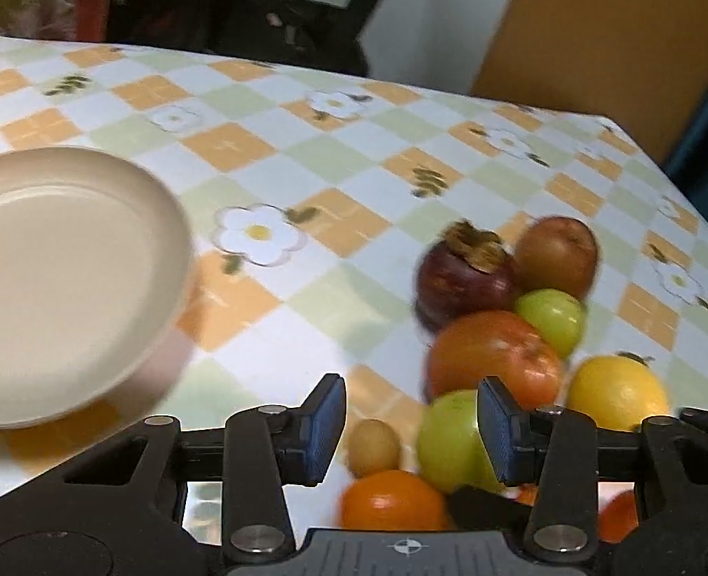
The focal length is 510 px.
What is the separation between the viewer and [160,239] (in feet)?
0.910

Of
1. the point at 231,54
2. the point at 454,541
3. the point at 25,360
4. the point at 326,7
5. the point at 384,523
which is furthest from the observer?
the point at 231,54

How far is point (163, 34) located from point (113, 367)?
1.150 meters

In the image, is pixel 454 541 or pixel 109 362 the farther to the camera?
pixel 109 362

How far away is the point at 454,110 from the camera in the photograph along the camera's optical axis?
1.698ft

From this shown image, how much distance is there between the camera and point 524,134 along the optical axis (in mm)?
522

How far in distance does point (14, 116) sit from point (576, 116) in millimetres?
656

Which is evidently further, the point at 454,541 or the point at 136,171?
the point at 136,171

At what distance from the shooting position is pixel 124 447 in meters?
0.087

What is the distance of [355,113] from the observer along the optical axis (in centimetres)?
45.5

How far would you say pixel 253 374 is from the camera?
0.248m

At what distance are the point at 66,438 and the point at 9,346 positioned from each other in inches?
2.28

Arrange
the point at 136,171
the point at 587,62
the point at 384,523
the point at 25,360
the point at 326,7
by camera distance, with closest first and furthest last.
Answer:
the point at 384,523 < the point at 25,360 < the point at 136,171 < the point at 587,62 < the point at 326,7

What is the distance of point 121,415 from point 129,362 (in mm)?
25

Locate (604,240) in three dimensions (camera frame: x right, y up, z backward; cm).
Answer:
(21.8, 4.0, -41.1)

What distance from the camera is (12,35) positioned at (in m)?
0.756

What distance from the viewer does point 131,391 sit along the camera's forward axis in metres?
0.223

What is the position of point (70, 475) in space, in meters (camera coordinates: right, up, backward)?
(-0.050, -0.033, -0.076)

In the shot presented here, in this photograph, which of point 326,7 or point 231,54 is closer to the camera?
point 326,7

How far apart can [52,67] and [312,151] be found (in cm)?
27.7

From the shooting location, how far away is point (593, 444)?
0.279 feet

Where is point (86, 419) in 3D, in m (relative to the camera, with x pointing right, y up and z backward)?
(-0.123, -0.060, -0.207)
